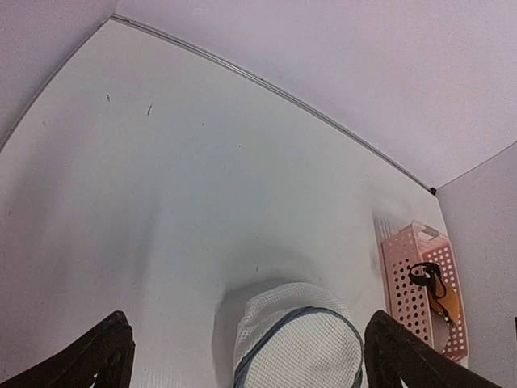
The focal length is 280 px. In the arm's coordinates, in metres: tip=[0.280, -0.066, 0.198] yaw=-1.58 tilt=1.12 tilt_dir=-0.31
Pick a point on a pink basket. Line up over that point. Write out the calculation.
Pink basket: at (409, 299)
Going straight down, the gripper lands at: (145, 337)
Gap right in the image ≈ 0.413 m
Gap up in the image ≈ 0.059 m
Image right, in the arm's axes = (cos(yaw), sin(yaw)) = (cos(-1.58), sin(-1.58)) = (-0.009, -1.000)
Image up, in the arm's axes = (-sin(yaw), cos(yaw)) = (1.000, -0.009)
Move = gap right × image right + gap up × image up = 0.413 × (-0.009, -1.000) + 0.059 × (1.000, -0.009) = (0.055, -0.414) m
New position = tip + move = (0.280, -0.066) + (0.055, -0.414) = (0.335, -0.480) m
Length of the move = √(0.055² + (-0.414)²) = 0.418 m
Lined up before the move (within 0.02 m)? 0.418 ≥ 0.02, so no
